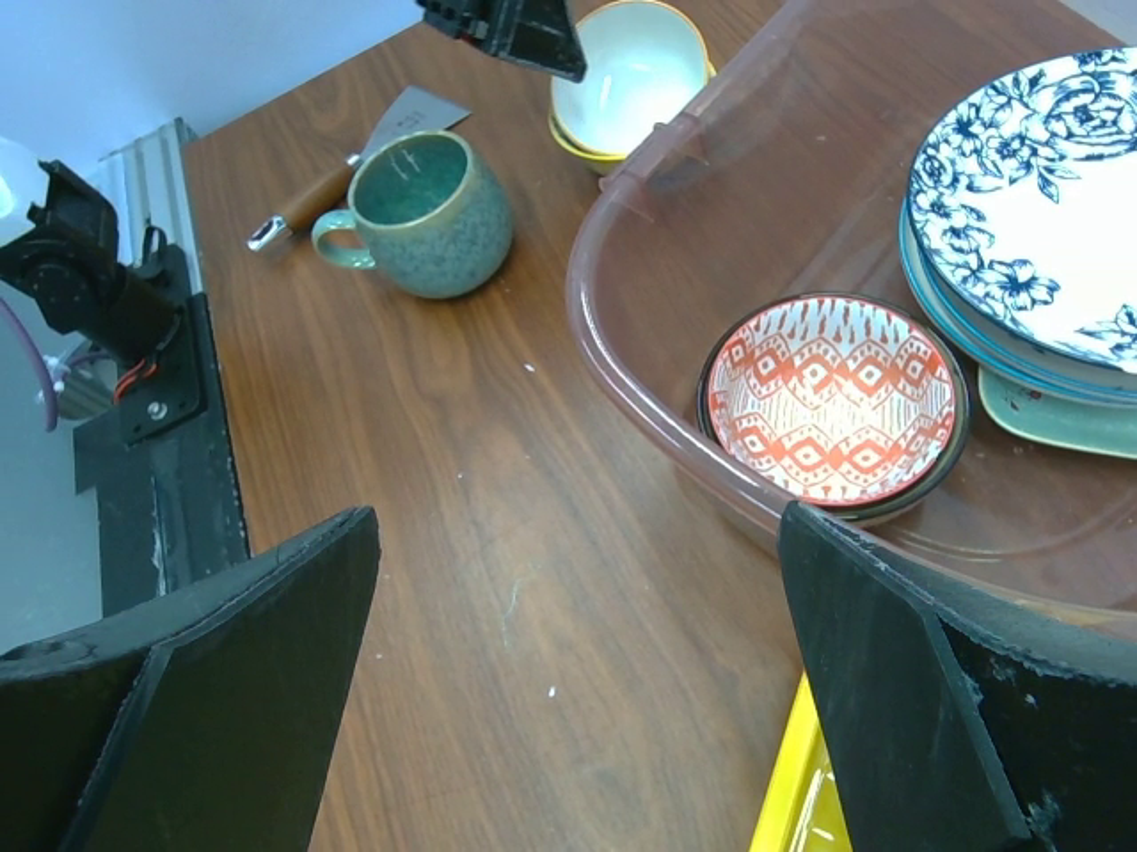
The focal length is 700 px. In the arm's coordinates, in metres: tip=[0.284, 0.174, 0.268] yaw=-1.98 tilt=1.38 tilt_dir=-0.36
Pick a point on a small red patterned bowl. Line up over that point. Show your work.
Small red patterned bowl: at (826, 391)
Where the gripper would land: (693, 692)
Offset right in the image ~ 0.089 m
Offset up in the image ~ 0.154 m
Image right, in the arm's axes = (cos(yaw), sin(yaw)) = (cos(-1.98), sin(-1.98)) = (-0.398, -0.917)
Image up, in the arm's axes = (-sin(yaw), cos(yaw)) = (0.917, -0.398)
Move = offset right * image right + offset up * image up = 0.089 * (-0.398, -0.917) + 0.154 * (0.917, -0.398) = (0.106, -0.143) m
New position = tip + move = (0.284, 0.174) + (0.106, -0.143) = (0.390, 0.031) m
Length of the move = sqrt(0.106**2 + (-0.143)**2) = 0.178 m
Lined up to begin with (within 0.02 m)? 0.178 >= 0.02, so no
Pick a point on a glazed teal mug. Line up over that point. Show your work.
Glazed teal mug: at (459, 235)
Where the gripper would land: (693, 692)
Offset right in the image ~ -0.127 m
Offset up in the image ~ 0.285 m
Image right, in the arm's axes = (cos(yaw), sin(yaw)) = (cos(-1.98), sin(-1.98)) = (-0.398, -0.917)
Image up, in the arm's axes = (-sin(yaw), cos(yaw)) = (0.917, -0.398)
Move = offset right * image right + offset up * image up = -0.127 * (-0.398, -0.917) + 0.285 * (0.917, -0.398) = (0.312, 0.003) m
New position = tip + move = (0.284, 0.174) + (0.312, 0.003) = (0.596, 0.177) m
Length of the move = sqrt(0.312**2 + 0.003**2) = 0.312 m
Lined up to begin with (within 0.02 m)? 0.312 >= 0.02, so no
